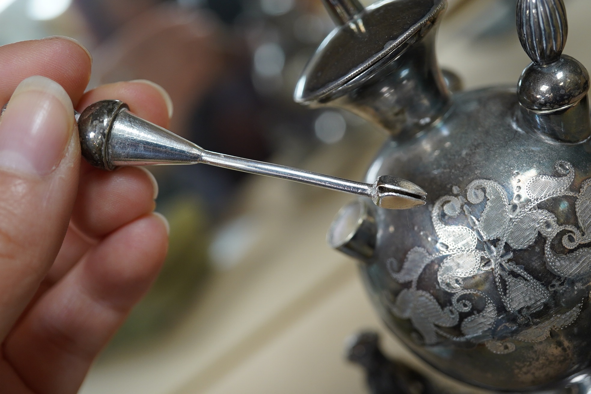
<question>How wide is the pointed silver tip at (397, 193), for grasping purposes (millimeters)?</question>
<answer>about 6 millimeters</answer>
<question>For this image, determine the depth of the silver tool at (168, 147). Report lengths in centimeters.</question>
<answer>about 15.3 centimeters</answer>
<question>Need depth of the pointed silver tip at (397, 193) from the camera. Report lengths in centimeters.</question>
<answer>about 13.8 centimeters</answer>
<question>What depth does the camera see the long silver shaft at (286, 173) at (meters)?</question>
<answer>about 0.146 meters</answer>
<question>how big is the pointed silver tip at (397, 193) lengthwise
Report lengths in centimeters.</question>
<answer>about 1.0 centimeters</answer>
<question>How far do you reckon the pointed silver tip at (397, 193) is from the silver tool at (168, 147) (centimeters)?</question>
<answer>about 4.9 centimeters</answer>
